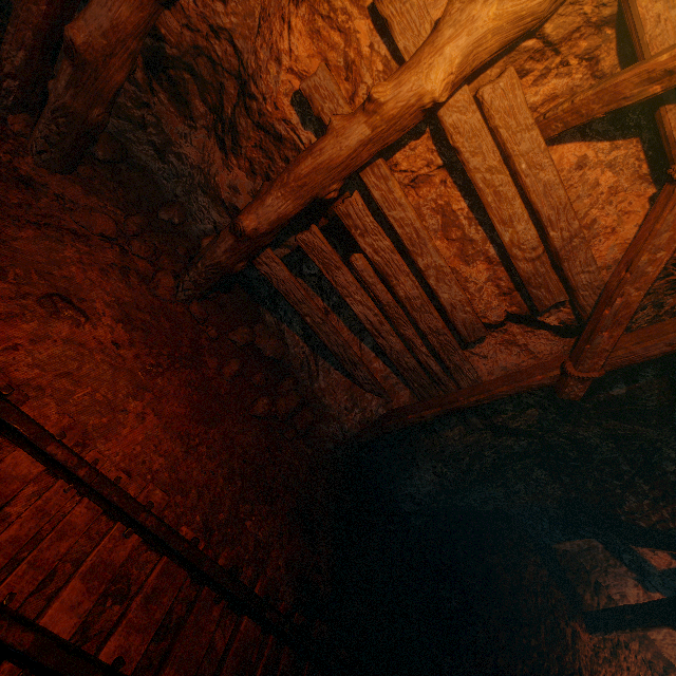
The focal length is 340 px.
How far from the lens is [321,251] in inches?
127

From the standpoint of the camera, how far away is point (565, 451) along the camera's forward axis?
4.41 meters

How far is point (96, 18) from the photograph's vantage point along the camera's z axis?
89.1 inches

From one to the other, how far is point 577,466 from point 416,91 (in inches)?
197

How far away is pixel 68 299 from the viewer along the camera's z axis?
2.61 meters

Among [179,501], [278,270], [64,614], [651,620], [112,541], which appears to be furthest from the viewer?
[651,620]

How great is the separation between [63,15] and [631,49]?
3.81m

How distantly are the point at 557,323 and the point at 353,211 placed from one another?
2205 millimetres

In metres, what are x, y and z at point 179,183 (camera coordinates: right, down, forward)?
(-1.81, -1.77, 3.86)

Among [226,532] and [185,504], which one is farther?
[226,532]

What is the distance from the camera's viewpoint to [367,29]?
2.38 m

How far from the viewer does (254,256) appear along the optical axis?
3393mm

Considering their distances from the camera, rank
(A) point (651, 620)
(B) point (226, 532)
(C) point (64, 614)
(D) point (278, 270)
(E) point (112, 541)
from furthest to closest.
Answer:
1. (A) point (651, 620)
2. (D) point (278, 270)
3. (B) point (226, 532)
4. (E) point (112, 541)
5. (C) point (64, 614)

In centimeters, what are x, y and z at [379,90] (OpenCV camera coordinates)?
(26, -155, 211)

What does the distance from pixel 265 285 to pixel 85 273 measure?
1924mm

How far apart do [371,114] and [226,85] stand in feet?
5.62

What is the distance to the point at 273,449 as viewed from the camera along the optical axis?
369 cm

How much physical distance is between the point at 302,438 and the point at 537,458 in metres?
3.27

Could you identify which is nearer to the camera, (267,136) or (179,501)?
(179,501)

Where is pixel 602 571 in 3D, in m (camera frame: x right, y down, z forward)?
(4.73, 4.18, 6.04)

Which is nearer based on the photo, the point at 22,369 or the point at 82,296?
the point at 22,369

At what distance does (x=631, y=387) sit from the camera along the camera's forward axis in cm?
349

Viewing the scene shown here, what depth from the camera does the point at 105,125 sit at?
2.85 meters
